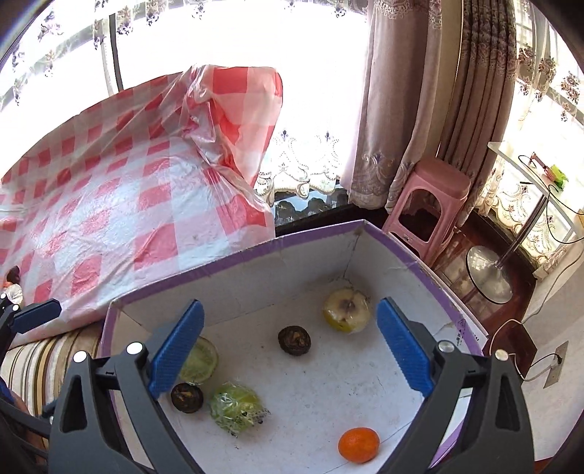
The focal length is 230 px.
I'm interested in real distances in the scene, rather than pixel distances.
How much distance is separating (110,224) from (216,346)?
235mm

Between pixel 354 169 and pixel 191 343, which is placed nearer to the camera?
pixel 191 343

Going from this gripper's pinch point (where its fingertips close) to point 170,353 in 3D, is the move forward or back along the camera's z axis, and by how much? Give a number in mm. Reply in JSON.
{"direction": "back", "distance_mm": 58}

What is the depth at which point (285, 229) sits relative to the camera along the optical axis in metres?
1.158

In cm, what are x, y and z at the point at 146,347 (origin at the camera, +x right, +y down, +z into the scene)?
(-5.6, 4.2, 6.7)

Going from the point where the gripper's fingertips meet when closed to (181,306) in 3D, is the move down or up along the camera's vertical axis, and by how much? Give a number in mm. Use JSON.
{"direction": "down", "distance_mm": 37}

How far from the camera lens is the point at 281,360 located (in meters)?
0.248

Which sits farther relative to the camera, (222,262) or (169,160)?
(169,160)

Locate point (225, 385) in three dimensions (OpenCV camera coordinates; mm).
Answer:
(-74, 164, 209)

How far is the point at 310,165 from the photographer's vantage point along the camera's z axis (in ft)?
3.560

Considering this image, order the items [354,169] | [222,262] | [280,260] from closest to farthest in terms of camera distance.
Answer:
1. [222,262]
2. [280,260]
3. [354,169]

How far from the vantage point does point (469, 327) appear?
0.154m

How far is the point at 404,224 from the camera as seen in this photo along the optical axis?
1145mm

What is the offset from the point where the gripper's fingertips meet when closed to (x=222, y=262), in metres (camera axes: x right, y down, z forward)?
(-0.068, -0.015, 0.084)

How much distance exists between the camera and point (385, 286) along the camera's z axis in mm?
257

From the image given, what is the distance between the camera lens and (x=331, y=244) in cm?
26.0

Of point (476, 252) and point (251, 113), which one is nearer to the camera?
point (251, 113)

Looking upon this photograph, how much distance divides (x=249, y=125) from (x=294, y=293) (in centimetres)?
27.9

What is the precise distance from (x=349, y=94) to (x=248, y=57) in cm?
47.1

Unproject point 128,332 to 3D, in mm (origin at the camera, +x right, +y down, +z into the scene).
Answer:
(-176, 100, 182)

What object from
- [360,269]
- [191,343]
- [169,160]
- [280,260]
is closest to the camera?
[191,343]

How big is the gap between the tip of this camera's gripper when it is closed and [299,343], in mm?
143

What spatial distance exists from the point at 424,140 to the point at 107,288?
106.3 centimetres

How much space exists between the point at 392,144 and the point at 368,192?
0.295 m

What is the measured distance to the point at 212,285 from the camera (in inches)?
8.79

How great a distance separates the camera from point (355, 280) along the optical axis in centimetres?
30.8

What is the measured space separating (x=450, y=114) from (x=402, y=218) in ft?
2.342
